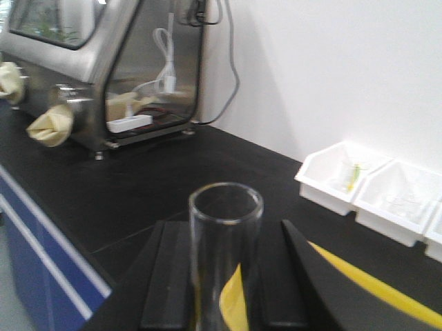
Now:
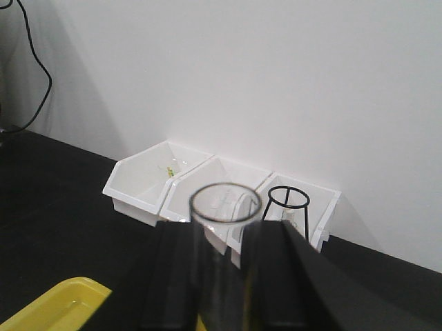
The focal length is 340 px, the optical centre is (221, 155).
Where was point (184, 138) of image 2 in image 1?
[362, 140]
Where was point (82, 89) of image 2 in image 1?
[265, 92]
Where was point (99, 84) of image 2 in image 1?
[283, 88]
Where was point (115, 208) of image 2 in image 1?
[301, 194]
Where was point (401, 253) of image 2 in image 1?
out of view
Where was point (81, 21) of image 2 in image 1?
[277, 35]
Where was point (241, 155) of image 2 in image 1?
[425, 161]
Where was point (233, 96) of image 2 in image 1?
[427, 105]
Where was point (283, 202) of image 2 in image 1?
out of view
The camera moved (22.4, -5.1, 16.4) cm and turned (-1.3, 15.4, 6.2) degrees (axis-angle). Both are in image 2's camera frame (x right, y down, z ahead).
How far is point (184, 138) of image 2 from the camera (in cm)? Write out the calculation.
Match in image 1: (362, 140)
Lens distortion: small
Without the rotation = (362, 140) rotated by (1.3, -15.4, -6.2) degrees = (261, 124)
Disparity in x = 261 - 184 = 77 px
Pixels from centre = 261 - 221 = 40 px
Depth = (focal length × move right - pixels from centre × move ahead) / disparity = (340 × 22.4 - 40 × 16.4) / 77 = (7616 - 656) / 77 = 6960 / 77 = 90.4 cm
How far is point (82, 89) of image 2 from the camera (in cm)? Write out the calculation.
Match in image 1: (265, 92)
Lens distortion: small
Without the rotation = (265, 92) rotated by (1.3, -15.4, -6.2) degrees = (166, 84)
Disparity in x = 166 - 82 = 84 px
Pixels from centre = 166 - 221 = -55 px
Depth = (focal length × move right - pixels from centre × move ahead) / disparity = (340 × 22.4 - (-55) × 16.4) / 84 = (7616 - (-902)) / 84 = 8518 / 84 = 101.4 cm
